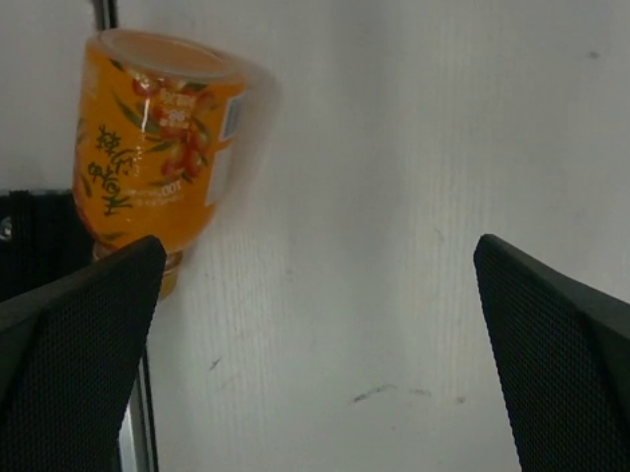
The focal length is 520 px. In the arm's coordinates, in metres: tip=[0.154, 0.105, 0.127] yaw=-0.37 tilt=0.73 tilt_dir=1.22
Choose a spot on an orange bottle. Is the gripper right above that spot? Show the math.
Orange bottle: at (161, 99)
Going straight down, the gripper lands at: (324, 211)
Offset right in the image ≈ -0.057 m
Offset up in the image ≈ 0.052 m
Image right, in the arm's axes = (cos(yaw), sin(yaw)) = (cos(-0.37), sin(-0.37)) = (0.932, -0.362)
Image up, in the arm's axes = (-sin(yaw), cos(yaw)) = (0.362, 0.932)
Move = offset right × image right + offset up × image up = -0.057 × (0.932, -0.362) + 0.052 × (0.362, 0.932) = (-0.034, 0.069) m
Target = tip + move = (0.154, 0.105) + (-0.034, 0.069) = (0.120, 0.174) m
Length of the move = √((-0.034)² + 0.069²) = 0.077 m
Lined up (within 0.02 m)? 0.077 ≥ 0.02, so no
